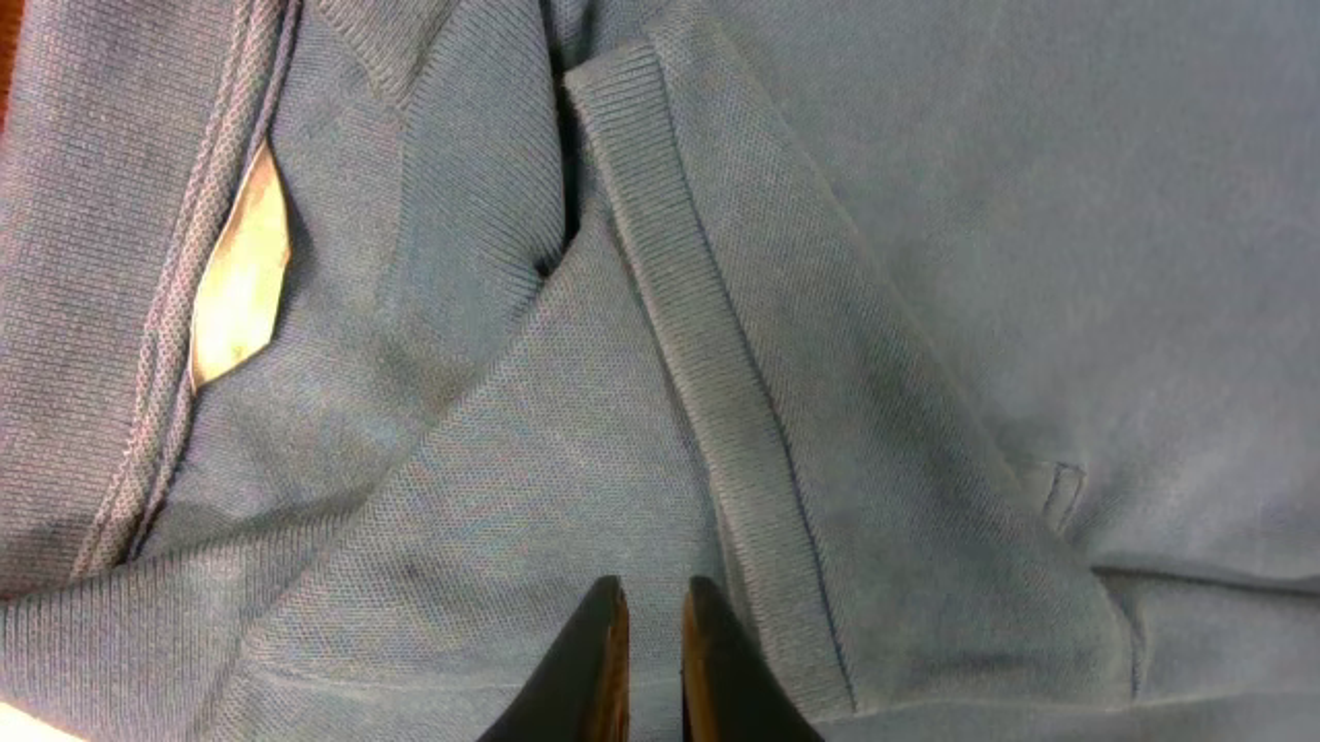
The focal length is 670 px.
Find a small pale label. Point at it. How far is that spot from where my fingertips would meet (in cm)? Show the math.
Where the fingertips would meet: pixel (654, 608), depth ≈ 9.5 cm
Small pale label: pixel (236, 306), depth ≈ 13.4 cm
Ahead = object depth − fingertip depth = 13.4 − 9.5 = 3.9 cm
Right of the fingertips ≈ -8.5 cm
Down from the fingertips ≈ -4.7 cm
Straight-line distance = √(ahead² + right² + down²) = √(3.9² + (-8.5)² + (-4.7)²) = 10.5 cm
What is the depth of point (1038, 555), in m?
0.175
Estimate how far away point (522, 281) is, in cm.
13.3
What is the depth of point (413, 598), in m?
0.140
